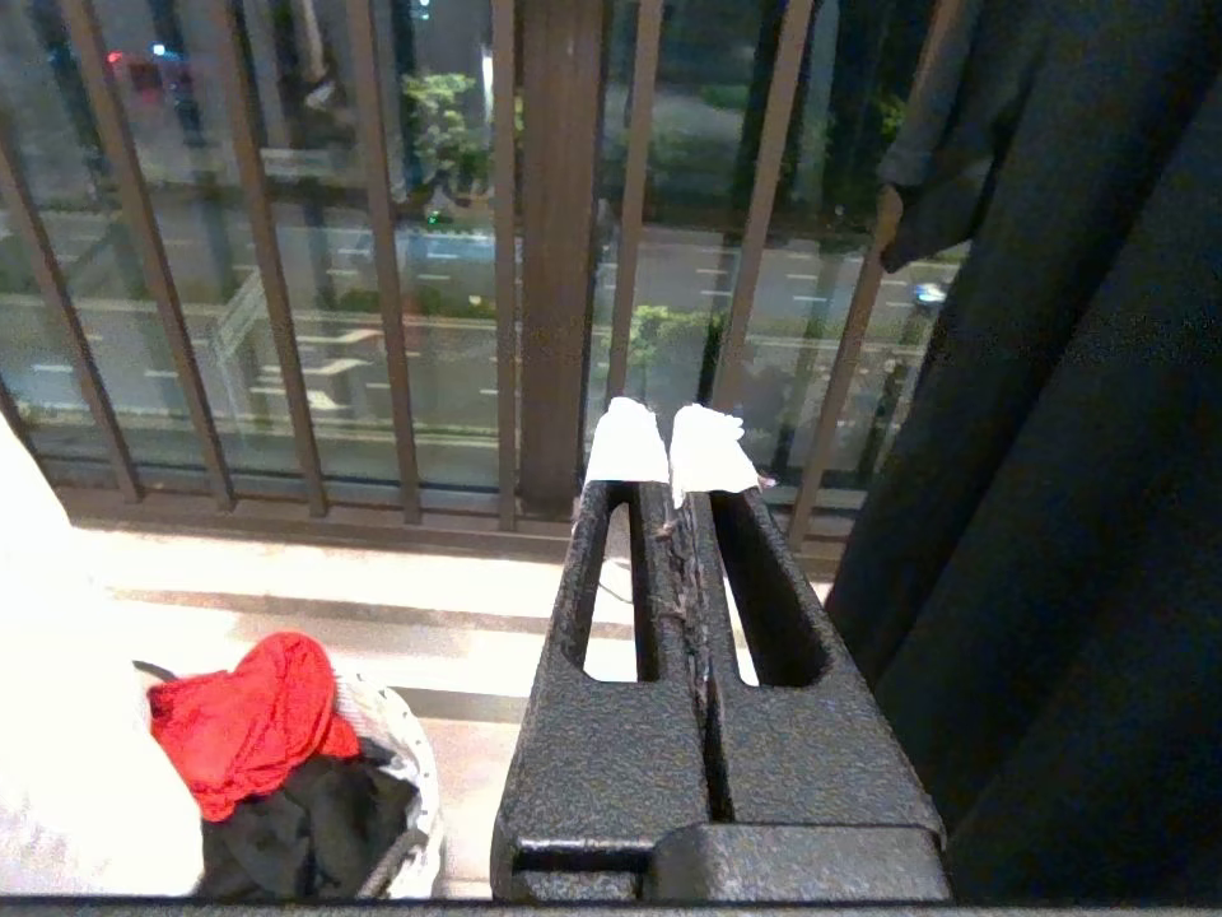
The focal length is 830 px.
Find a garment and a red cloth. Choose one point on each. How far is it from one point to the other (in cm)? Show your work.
Garment: pixel (304, 838), depth ≈ 79.1 cm
Red cloth: pixel (248, 721), depth ≈ 83.8 cm
Gap across the image ≈ 12.2 cm
Depth gap = 83.8 - 79.1 = 4.7 cm
Distance = √(gap across the image² + depth gap²) = √(12.2² + 4.7²) = 13.1 cm
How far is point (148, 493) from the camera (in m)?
1.16
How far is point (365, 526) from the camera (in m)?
1.13
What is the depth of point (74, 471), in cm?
115.3
